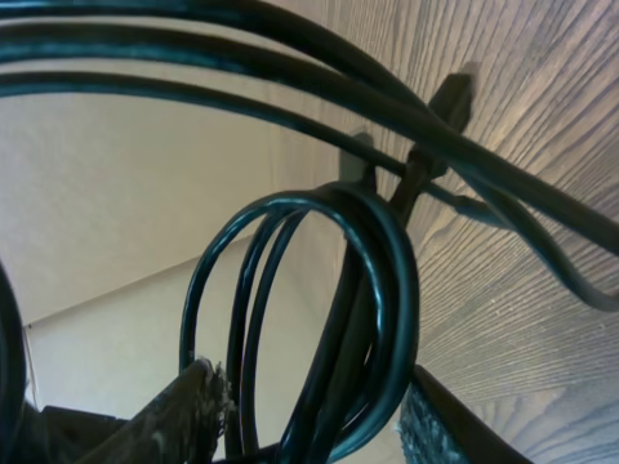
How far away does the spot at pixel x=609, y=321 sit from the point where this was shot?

Estimated at 24.6 cm.

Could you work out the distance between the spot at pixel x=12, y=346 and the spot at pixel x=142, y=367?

Best guess: 102.3 cm.

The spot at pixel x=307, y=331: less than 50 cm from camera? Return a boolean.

false

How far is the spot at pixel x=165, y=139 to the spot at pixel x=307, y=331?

Somewhere around 58.8 cm.

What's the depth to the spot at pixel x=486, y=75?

Estimated at 25.4 cm.

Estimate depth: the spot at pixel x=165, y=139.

It's roughly 66.2 cm from the lens.

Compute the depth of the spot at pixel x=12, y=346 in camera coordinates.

The depth is 8.1 cm.

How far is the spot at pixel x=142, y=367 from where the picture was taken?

Close to 99.9 cm.

